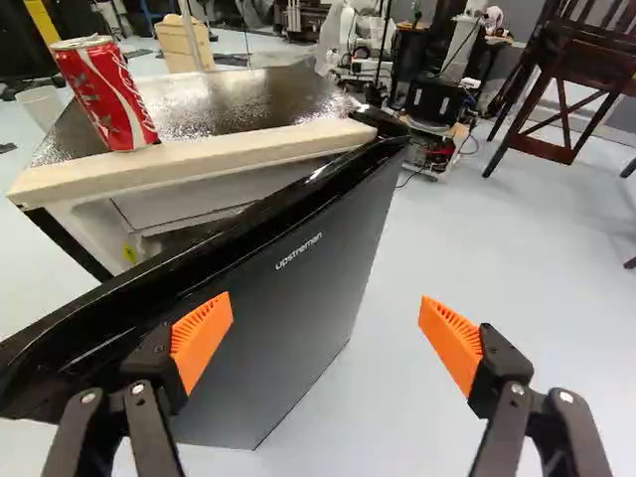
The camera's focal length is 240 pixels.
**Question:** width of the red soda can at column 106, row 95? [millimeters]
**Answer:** 57 millimeters

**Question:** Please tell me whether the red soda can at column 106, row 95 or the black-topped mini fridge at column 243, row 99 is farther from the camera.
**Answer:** the black-topped mini fridge

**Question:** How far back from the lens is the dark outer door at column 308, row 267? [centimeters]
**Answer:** 32.9 centimeters

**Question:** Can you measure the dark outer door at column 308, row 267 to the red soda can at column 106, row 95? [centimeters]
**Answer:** 28.5 centimeters

